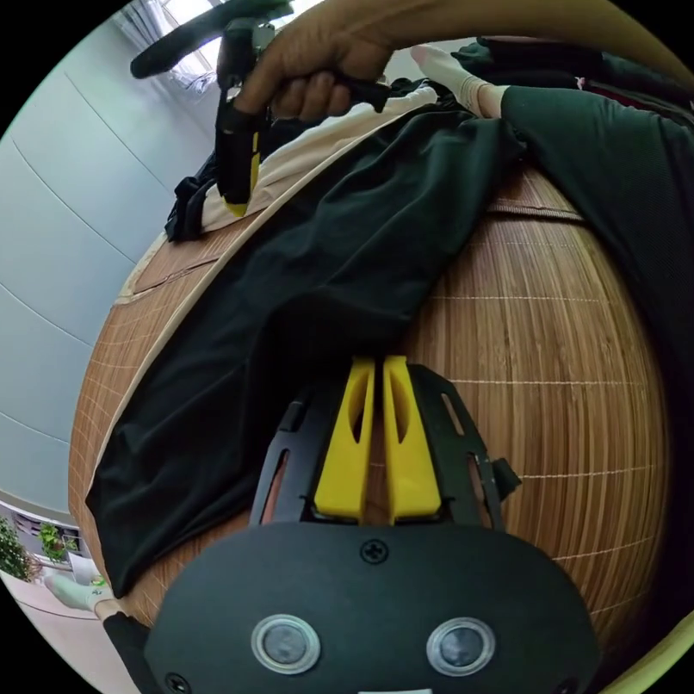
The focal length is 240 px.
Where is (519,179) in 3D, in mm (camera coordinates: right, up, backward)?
(250, 261, -256)

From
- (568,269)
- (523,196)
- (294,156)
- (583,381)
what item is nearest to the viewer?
(583,381)

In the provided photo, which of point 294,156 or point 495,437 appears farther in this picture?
point 294,156

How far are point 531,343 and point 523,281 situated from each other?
6.9 centimetres

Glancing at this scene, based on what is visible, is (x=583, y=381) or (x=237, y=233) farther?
(x=237, y=233)

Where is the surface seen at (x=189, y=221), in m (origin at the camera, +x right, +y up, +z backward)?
(-0.461, 0.360, -0.576)

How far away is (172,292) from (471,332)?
66.1cm

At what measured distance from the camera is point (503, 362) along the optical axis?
17.5 cm

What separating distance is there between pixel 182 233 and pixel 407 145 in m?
0.776

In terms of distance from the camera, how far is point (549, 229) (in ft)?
0.675

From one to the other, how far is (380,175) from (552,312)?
306 millimetres

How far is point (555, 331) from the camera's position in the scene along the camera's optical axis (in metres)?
0.163

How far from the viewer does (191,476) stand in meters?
0.248

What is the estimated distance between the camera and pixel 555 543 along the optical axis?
97 millimetres

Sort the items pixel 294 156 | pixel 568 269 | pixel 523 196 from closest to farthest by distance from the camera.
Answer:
pixel 568 269, pixel 523 196, pixel 294 156

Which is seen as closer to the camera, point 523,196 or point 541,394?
point 541,394

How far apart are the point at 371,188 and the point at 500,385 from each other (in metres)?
0.316

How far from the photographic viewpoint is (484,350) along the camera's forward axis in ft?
0.611

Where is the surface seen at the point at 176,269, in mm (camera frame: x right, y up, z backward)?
(-506, 228, -605)

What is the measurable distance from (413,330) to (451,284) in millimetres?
64

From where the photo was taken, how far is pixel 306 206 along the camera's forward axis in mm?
362

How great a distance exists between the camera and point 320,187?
36.5cm

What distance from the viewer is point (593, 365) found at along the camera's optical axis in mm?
137
